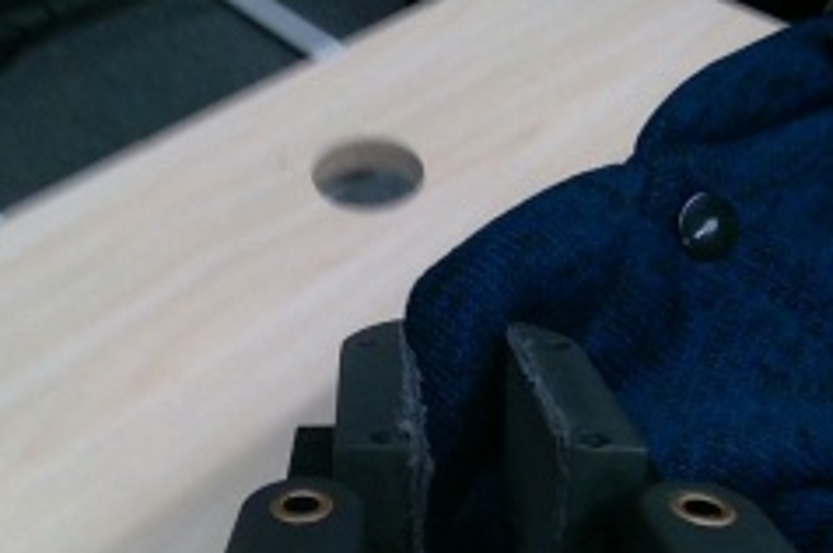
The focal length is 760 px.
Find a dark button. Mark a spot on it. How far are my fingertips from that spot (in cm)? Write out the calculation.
Where the fingertips would meet: pixel (457, 383), depth: about 11.2 cm
Dark button: pixel (705, 218), depth: about 12.4 cm
Ahead = object depth - fingertip depth = 12.4 - 11.2 = 1.2 cm
Right of the fingertips: about 4.2 cm
Down from the fingertips: about -2.6 cm
Total distance = sqrt(ahead^2 + right^2 + down^2) = sqrt(1.2^2 + 4.2^2 + (-2.6)^2) = 5.1 cm
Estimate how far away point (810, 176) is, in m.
0.14
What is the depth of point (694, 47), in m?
0.40
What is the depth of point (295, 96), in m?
0.37
